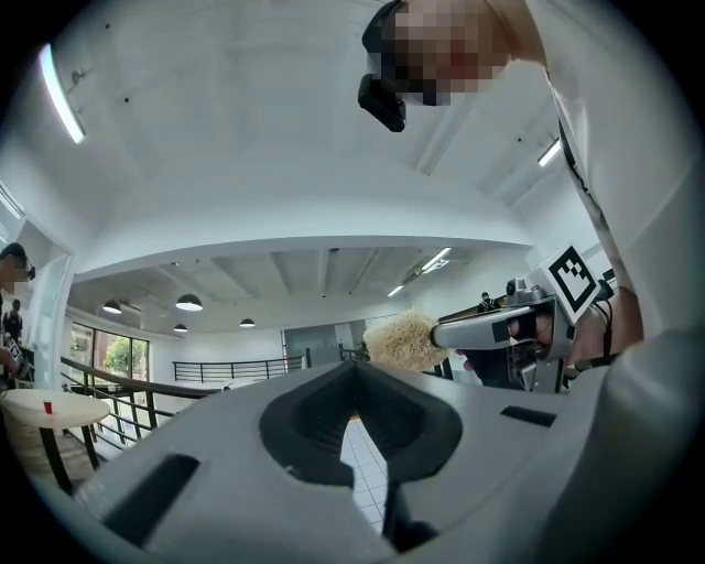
Prompt: If you measured straight from point <263, 305> to point <290, 156> with a ruler, what would you get?
Response: ~5.21 metres.

Prompt: Kindly provide the distance between point <367, 148> and point <365, 162>.
Response: ~0.23 metres.

Prompt: Need to know if point <263, 305> is further from the camera than point <229, 224>. True or false?
Response: True.

Prompt: Estimate the true distance between point <449, 273> and point <229, 224>.
Response: ~5.65 metres.

Prompt: Estimate the distance from the camera to point <367, 148>.
Response: ~1.96 metres.

Prompt: Of point <449, 273> and point <246, 259>, which has the smaller depth?
Response: Point <246, 259>.

Prompt: At what distance from the camera does point <365, 162> appear?
Response: ~2.00 metres.

